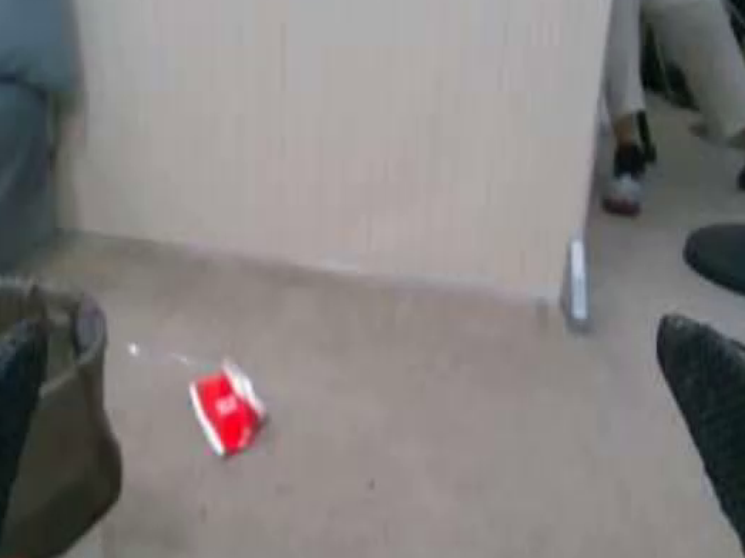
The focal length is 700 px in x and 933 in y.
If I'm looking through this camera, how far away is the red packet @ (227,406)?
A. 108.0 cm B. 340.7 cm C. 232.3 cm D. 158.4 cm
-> A
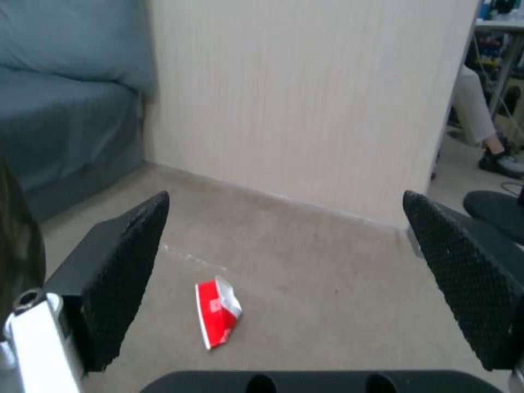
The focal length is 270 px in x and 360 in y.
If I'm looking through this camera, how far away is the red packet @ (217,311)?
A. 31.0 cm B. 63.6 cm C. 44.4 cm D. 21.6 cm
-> B
